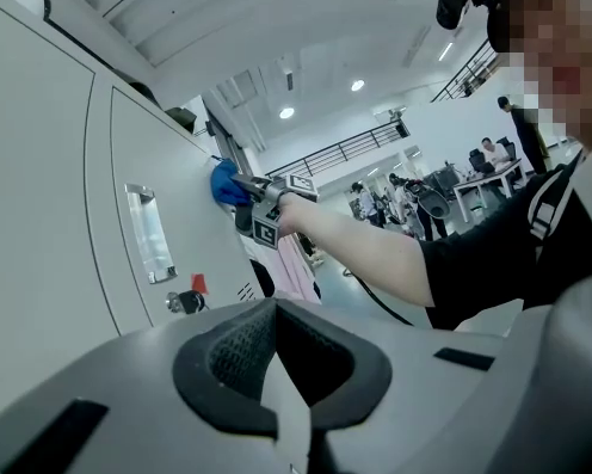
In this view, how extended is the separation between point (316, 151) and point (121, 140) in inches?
241.07

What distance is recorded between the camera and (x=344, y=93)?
4.595 m

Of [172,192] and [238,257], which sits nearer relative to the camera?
[172,192]

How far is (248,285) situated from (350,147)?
652.3 cm

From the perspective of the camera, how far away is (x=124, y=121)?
0.134 meters

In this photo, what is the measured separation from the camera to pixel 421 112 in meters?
5.112

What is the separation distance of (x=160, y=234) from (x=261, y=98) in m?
5.169

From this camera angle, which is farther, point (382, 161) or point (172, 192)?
point (382, 161)

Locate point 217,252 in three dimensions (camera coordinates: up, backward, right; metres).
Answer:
(-0.028, -0.284, -0.129)

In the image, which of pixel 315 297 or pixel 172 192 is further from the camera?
pixel 315 297

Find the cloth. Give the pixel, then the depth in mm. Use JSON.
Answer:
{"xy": [226, 185], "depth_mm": 342}

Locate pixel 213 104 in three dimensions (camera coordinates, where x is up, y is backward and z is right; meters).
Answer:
(2.831, -2.982, -1.735)

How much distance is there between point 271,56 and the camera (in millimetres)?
828

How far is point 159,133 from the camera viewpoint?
0.205 m

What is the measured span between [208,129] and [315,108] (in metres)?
4.536

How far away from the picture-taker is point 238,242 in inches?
15.26

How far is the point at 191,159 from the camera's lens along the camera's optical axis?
0.964 feet

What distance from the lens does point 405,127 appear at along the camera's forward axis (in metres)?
5.534

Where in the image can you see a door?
(12,208)
